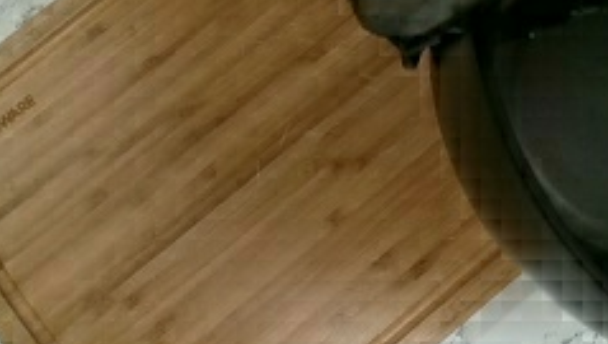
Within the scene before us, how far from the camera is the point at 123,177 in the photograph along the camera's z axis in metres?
0.447

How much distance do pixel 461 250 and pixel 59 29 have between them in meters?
0.267

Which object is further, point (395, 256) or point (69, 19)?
point (69, 19)

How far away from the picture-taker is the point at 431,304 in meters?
0.427

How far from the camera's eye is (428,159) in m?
0.440

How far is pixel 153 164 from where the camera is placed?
17.62 inches

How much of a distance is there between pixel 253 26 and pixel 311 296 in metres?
0.160

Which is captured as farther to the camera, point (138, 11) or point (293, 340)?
point (138, 11)

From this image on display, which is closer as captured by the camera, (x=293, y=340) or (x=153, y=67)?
(x=293, y=340)

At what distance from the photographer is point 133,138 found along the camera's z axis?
1.480 feet

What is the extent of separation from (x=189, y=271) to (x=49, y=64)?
14.9 centimetres

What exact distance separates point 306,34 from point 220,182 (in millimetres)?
100

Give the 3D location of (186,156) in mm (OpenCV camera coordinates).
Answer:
(-67, -9, 447)

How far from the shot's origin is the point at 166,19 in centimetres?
46.4

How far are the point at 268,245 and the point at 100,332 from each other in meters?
0.104

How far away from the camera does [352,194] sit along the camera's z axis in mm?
438

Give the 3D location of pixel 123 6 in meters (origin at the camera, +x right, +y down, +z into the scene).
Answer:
(-0.107, -0.098, 0.467)

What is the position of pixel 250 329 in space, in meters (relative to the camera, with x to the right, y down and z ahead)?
(-0.029, 0.086, 0.428)

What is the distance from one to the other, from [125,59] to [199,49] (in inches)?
1.72

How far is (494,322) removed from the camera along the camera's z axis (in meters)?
0.438

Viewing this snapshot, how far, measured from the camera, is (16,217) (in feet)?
1.467
